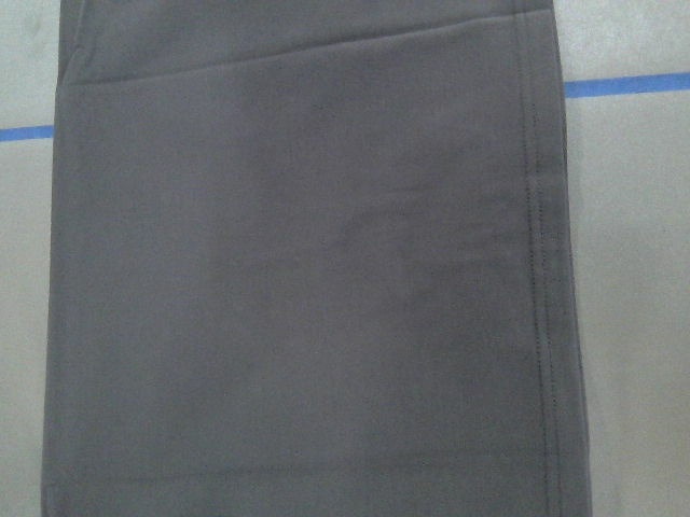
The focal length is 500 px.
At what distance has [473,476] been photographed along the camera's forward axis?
0.280 m

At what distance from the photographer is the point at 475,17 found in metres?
0.307

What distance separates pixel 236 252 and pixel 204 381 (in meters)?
0.087

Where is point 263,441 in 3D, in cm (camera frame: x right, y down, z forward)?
(-5.2, 11.5, 31.2)

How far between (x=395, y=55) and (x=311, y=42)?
5.9 cm

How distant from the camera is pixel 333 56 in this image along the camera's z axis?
1.074ft

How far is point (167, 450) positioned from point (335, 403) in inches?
4.67

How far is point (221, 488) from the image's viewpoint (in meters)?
0.314

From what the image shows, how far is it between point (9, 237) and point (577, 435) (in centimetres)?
41.4

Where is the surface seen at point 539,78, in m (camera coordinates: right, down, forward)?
(0.114, -0.105, 0.293)

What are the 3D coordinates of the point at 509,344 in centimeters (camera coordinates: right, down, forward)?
(9.2, 4.9, 28.2)

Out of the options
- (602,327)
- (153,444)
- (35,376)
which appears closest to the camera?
(602,327)

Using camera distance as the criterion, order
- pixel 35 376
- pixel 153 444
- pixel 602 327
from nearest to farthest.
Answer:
pixel 602 327, pixel 153 444, pixel 35 376

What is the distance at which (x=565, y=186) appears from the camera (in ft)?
0.928

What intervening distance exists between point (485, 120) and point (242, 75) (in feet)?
0.549

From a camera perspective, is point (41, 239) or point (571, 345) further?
point (41, 239)

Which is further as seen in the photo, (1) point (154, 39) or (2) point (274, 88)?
(1) point (154, 39)

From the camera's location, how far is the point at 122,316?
1.137 ft

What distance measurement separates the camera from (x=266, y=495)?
30.8cm

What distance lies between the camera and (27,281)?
0.372 m

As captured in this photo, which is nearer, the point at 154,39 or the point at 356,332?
the point at 356,332

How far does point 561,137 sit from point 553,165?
17 mm

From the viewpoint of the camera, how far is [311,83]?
0.330 meters
